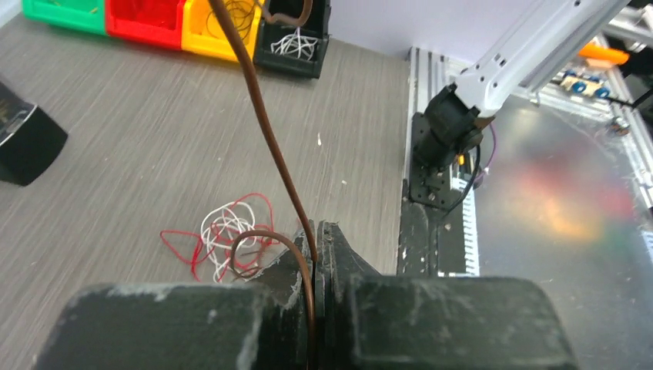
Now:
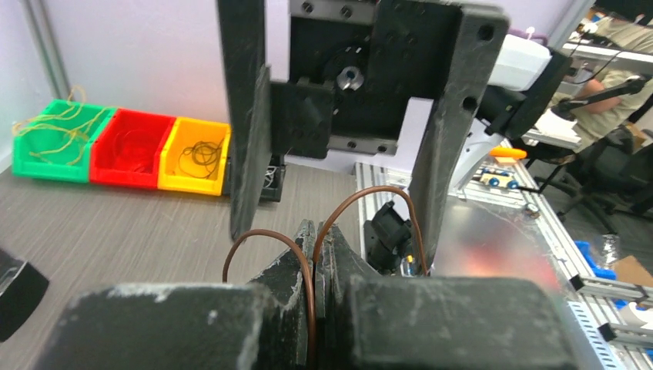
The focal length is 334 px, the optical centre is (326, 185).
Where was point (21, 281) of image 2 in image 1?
[34, 127]
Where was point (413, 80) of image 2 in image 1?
moved
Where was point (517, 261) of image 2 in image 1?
[587, 182]
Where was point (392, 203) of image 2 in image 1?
[454, 86]
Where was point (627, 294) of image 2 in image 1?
out of view
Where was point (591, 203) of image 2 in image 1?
out of view
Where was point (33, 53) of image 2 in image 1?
out of view
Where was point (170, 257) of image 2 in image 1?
[193, 125]
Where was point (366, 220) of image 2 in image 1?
[416, 112]
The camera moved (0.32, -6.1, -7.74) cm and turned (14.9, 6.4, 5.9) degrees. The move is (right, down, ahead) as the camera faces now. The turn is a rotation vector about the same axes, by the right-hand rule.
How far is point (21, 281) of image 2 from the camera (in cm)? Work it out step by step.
In image 1: (34, 127)
Lens distortion: small
Without the rotation = (34, 127) rotated by (-14.9, -6.4, -5.9) degrees = (-40, 249)
Shift in x = -40 − 21 = -61 px
Pixels from centre = -40 − 326 = -366 px
Depth = (focal length × move right − pixels from centre × move ahead) ÷ shift = (334 × 0.32 − (-366) × (-7.74)) ÷ (-61) = (106.88 − 2832.84) ÷ (-61) = -2725.96 ÷ (-61) = 44.7 cm
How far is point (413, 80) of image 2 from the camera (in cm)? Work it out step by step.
In image 1: it moved, so can't triangulate
Depth ≈ 18.3 cm
